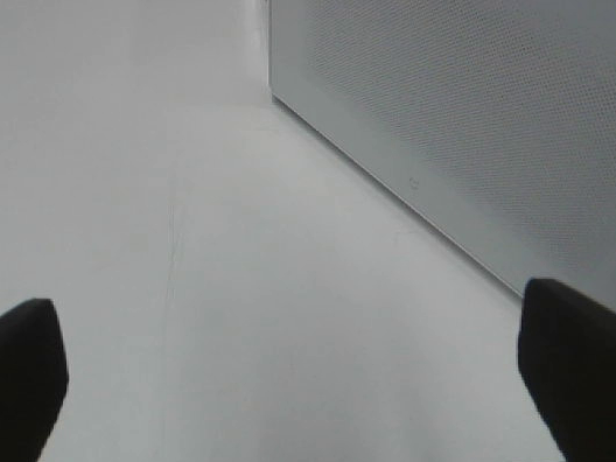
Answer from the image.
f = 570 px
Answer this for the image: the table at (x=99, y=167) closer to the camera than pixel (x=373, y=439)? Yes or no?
No
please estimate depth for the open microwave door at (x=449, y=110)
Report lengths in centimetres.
37.2 centimetres
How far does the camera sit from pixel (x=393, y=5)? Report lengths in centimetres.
36.3 centimetres
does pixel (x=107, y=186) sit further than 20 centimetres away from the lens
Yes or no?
Yes
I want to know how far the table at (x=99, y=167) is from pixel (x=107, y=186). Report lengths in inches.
0.9 inches
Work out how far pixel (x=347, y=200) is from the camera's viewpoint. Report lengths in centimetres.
47.0 centimetres
